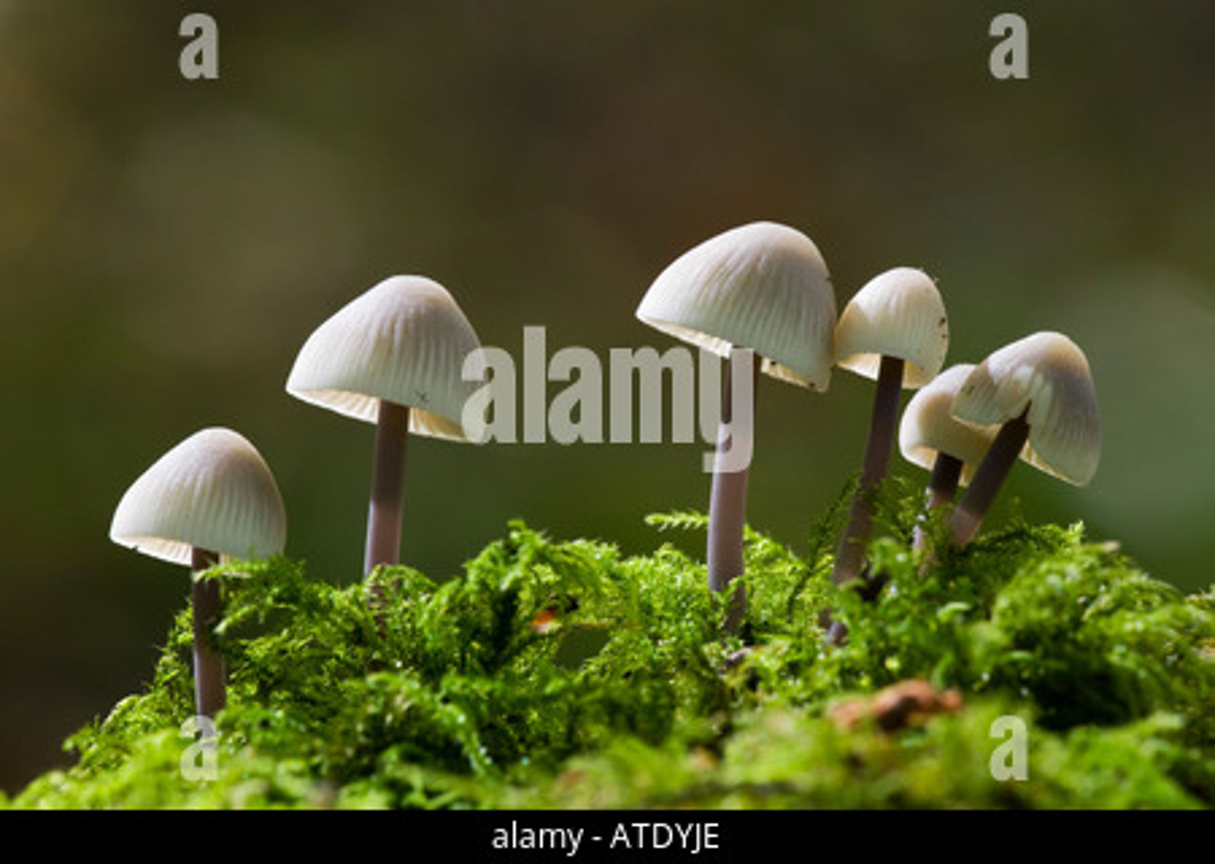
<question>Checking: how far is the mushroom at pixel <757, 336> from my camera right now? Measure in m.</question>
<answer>The distance between the lens and the mushroom at pixel <757, 336> is 0.169 meters.</answer>
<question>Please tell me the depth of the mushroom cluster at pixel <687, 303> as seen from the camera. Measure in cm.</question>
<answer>Along the camera's viewing axis, the mushroom cluster at pixel <687, 303> is 17.1 centimeters out.</answer>
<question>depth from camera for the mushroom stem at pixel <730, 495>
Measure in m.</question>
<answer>In camera coordinates, the mushroom stem at pixel <730, 495> has a depth of 0.178 meters.</answer>
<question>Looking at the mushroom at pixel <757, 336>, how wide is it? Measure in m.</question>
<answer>The physical width of the mushroom at pixel <757, 336> comes out to 0.019 meters.</answer>
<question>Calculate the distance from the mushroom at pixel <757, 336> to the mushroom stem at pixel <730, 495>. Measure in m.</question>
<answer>Going straight from the mushroom at pixel <757, 336> to the mushroom stem at pixel <730, 495> covers 0.019 meters.</answer>
